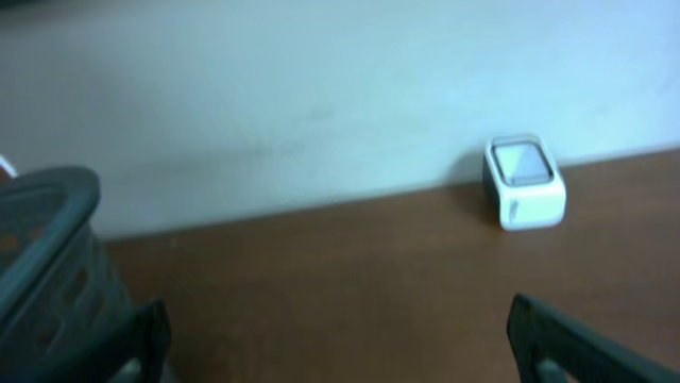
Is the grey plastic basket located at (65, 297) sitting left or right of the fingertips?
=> The grey plastic basket located at (65, 297)? left.
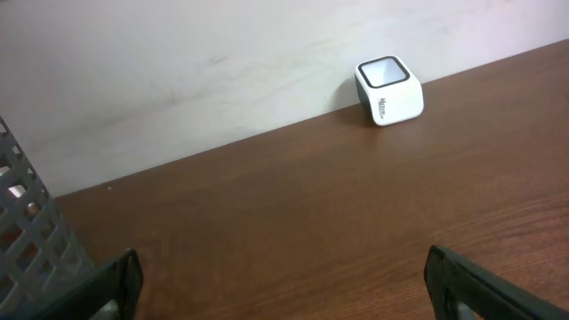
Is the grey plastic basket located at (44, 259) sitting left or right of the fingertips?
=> The grey plastic basket located at (44, 259)? left.
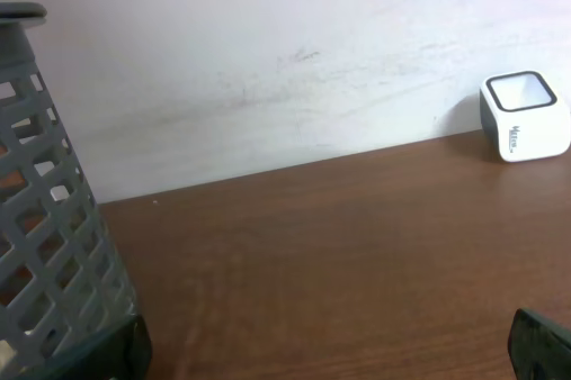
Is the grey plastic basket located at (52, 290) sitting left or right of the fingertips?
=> The grey plastic basket located at (52, 290)? left.
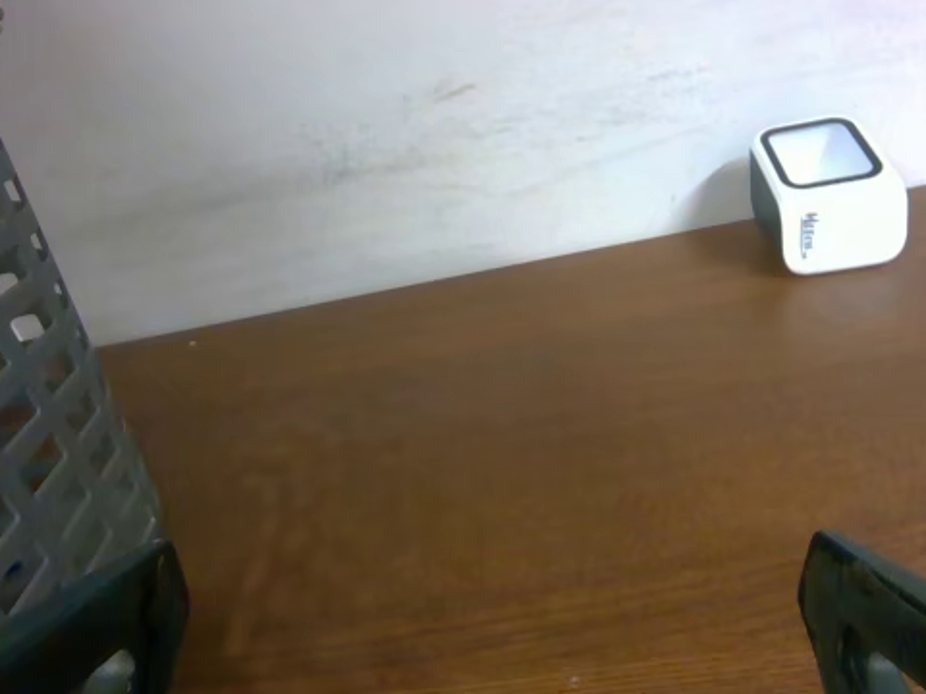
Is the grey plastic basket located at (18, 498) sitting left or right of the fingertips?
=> The grey plastic basket located at (18, 498)? left.
